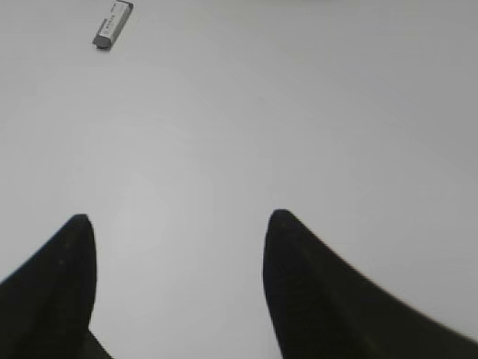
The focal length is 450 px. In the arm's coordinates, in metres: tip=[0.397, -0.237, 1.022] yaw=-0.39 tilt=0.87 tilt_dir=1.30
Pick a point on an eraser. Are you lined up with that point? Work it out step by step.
Eraser: pixel (112, 24)
Where the gripper would land if it went straight down: (223, 321)
Offset right in the picture ≈ -0.095 m
Offset up in the picture ≈ 0.278 m
Picture right, in the arm's axes = (cos(yaw), sin(yaw)) = (cos(-0.39), sin(-0.39)) = (0.925, -0.380)
Picture up, in the arm's axes = (-sin(yaw), cos(yaw)) = (0.380, 0.925)
Move = offset right × picture right + offset up × picture up = -0.095 × (0.925, -0.380) + 0.278 × (0.380, 0.925) = (0.018, 0.293) m
Target = tip + move = (0.397, -0.237) + (0.018, 0.293) = (0.415, 0.056) m
Length of the move = √(0.018² + 0.293²) = 0.294 m
Lined up (within 0.02 m)? 0.294 ≥ 0.02, so no
